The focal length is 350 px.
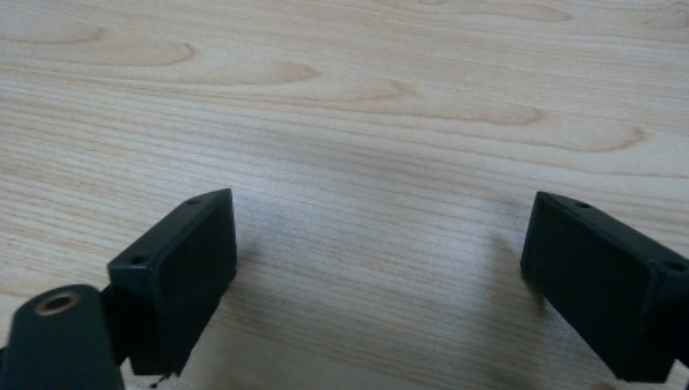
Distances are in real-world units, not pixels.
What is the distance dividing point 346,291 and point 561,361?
5.7cm

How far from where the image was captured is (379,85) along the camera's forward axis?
0.431 ft

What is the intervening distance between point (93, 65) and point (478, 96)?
0.487ft

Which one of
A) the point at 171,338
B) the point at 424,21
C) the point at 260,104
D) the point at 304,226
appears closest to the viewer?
the point at 171,338

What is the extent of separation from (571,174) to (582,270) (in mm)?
54

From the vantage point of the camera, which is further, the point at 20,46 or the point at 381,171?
the point at 20,46

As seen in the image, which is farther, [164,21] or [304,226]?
[164,21]

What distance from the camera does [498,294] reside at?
0.096 m

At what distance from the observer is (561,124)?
12.3 centimetres

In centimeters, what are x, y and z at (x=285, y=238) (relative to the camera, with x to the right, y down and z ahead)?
(-1.7, 1.3, 10.4)

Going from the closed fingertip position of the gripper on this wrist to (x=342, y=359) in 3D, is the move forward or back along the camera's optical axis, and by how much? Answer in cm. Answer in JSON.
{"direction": "back", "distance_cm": 2.4}

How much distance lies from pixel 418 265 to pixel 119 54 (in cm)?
14.0

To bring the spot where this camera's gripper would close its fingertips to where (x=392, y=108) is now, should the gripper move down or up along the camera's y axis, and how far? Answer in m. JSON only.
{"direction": "up", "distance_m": 0.037}

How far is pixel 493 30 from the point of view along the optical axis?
0.145m

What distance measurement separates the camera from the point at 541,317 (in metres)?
0.093

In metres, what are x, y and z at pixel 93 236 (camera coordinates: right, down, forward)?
(-0.075, 0.012, 0.104)

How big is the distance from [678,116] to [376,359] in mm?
134

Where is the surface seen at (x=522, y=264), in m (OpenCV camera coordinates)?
(0.050, 0.019, 0.099)

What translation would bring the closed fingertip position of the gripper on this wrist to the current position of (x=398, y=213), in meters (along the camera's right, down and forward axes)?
(0.008, -0.001, -0.005)

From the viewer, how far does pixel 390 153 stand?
0.117 m

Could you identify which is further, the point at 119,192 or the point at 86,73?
the point at 86,73

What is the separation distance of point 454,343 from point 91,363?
7.8 cm

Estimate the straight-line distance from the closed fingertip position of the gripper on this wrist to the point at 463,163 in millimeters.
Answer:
35

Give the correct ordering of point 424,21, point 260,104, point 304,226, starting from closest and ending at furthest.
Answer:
1. point 304,226
2. point 260,104
3. point 424,21

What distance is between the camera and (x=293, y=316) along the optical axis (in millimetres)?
94

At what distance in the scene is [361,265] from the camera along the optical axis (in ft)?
0.328

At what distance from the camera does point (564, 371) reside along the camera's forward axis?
87mm
